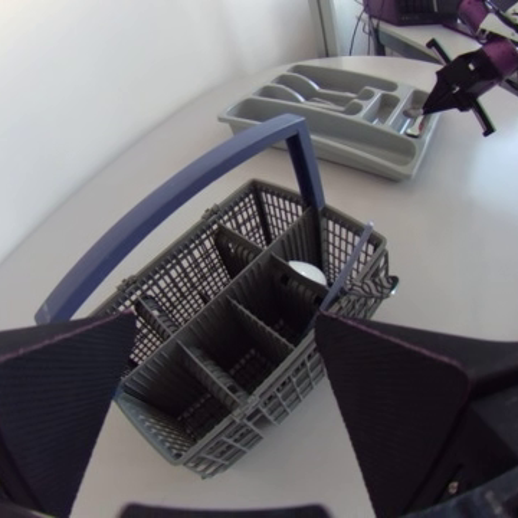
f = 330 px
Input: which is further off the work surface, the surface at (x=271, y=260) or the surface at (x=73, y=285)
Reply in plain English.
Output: The one that's higher is the surface at (x=73, y=285).
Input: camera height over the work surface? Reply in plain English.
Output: The camera is 12.3in above the work surface.
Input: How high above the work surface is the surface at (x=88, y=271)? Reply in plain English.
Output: The surface at (x=88, y=271) is 8.4in above the work surface.
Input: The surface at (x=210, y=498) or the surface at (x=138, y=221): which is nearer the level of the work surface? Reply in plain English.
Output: The one that's lower is the surface at (x=210, y=498).
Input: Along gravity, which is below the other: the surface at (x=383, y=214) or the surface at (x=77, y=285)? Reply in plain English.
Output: The one that's lower is the surface at (x=383, y=214).
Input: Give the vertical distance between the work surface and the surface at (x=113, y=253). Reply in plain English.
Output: The surface at (x=113, y=253) is 8.4in above the work surface.
